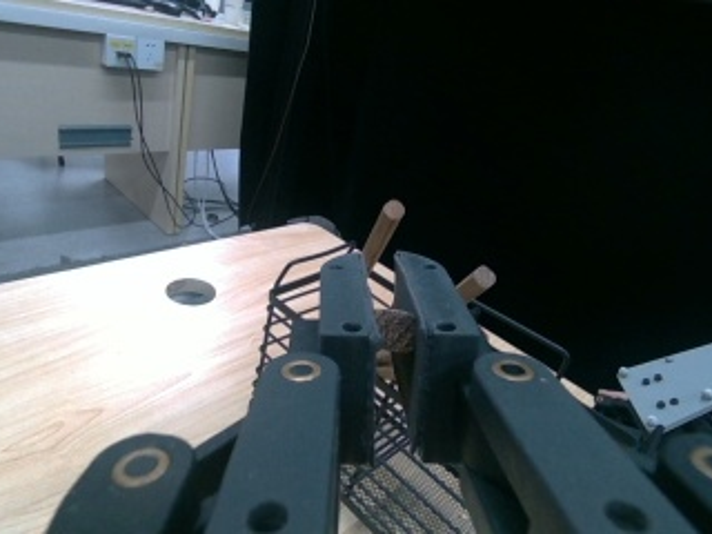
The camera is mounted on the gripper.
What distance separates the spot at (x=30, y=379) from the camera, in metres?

Depth: 0.344 m.

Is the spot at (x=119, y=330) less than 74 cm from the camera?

yes

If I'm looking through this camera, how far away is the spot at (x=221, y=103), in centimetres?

Looks like 166.3 cm.

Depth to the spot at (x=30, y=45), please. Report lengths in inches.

About 46.6 in.

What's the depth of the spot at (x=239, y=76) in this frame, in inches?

Looks like 65.5 in.

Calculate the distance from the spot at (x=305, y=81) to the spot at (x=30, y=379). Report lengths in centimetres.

Around 127.6 cm, point to point.

